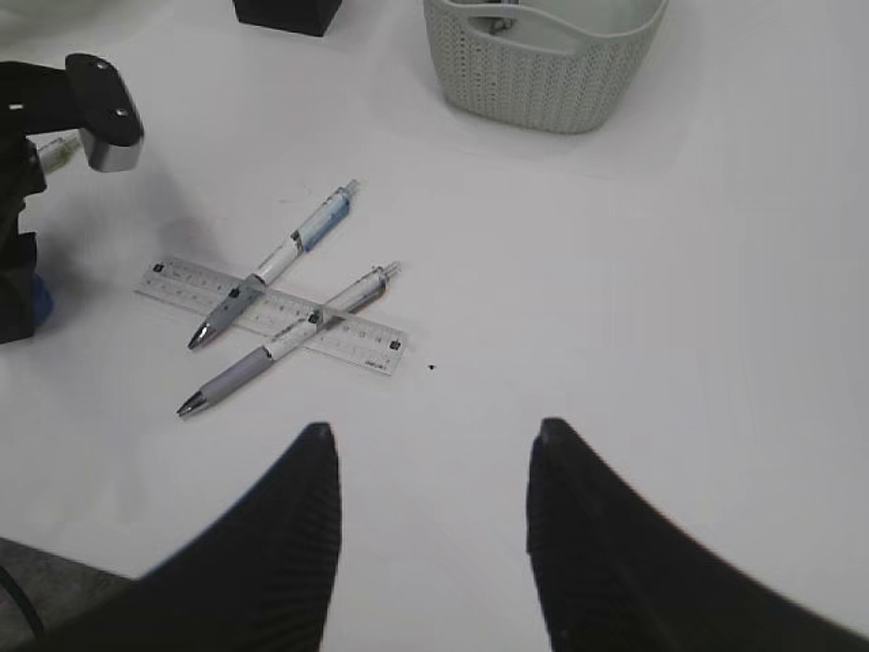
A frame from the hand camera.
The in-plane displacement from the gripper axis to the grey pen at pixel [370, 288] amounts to 3.1 cm to the left and 8.4 cm down.
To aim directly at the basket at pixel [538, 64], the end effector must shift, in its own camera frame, up.
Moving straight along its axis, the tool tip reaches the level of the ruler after 26.4 cm.
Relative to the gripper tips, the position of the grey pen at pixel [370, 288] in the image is higher.
